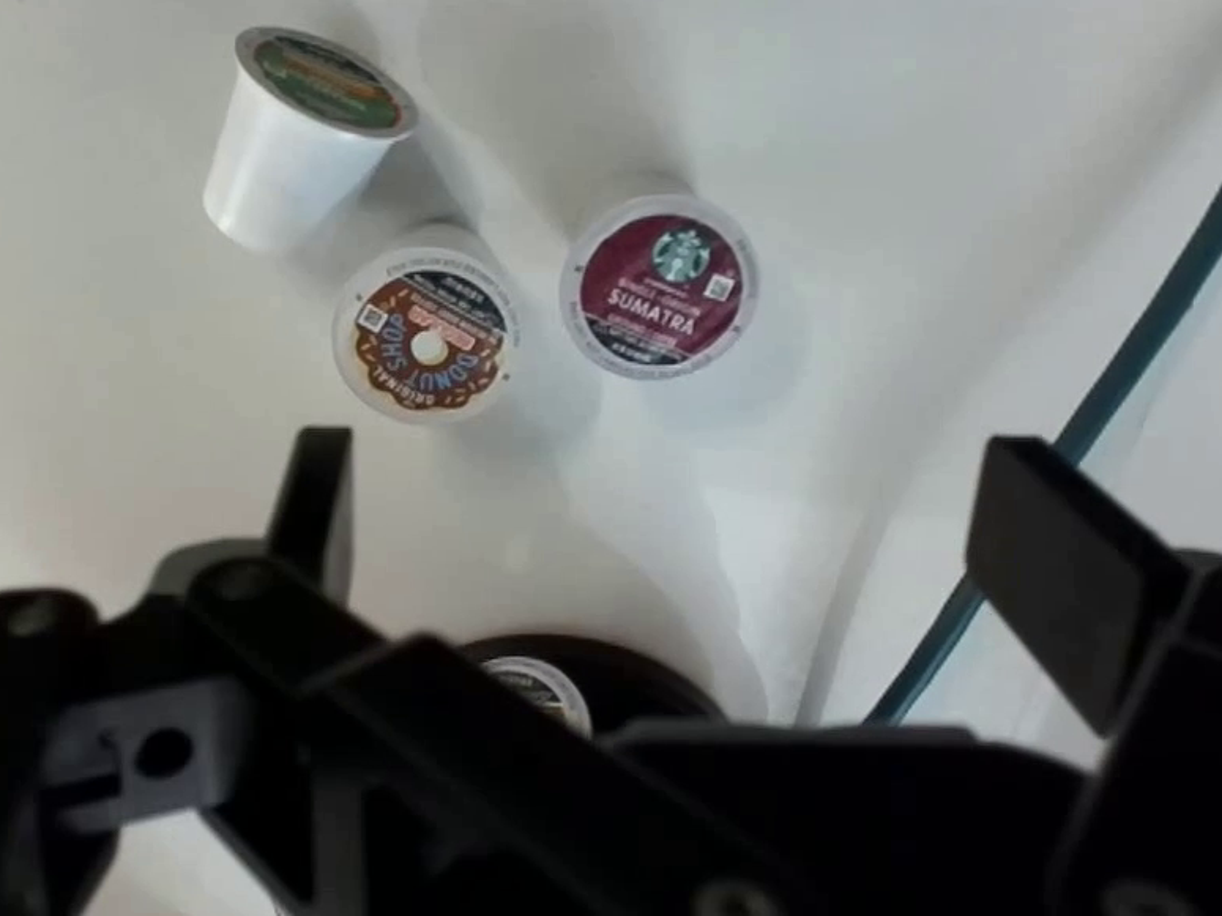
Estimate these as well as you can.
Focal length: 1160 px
> Tell me the width of the tipped pod at <300, 148> in the real world.
41 millimeters
> Tell me the width of the Sumatra pod at <661, 287> in the real world.
48 millimeters
> Measure the tipped pod at <300, 148> for me, longest side.
It measures roughly 58 millimeters.
> What is the Euclidean distance between the tipped pod at <300, 148> and the donut-shop pod at <426, 338>?
I'd say 58 millimeters.
> What depth would a depth sensor at the camera report for the donut-shop pod at <426, 338>?
The camera is 300 millimeters from the donut-shop pod at <426, 338>.
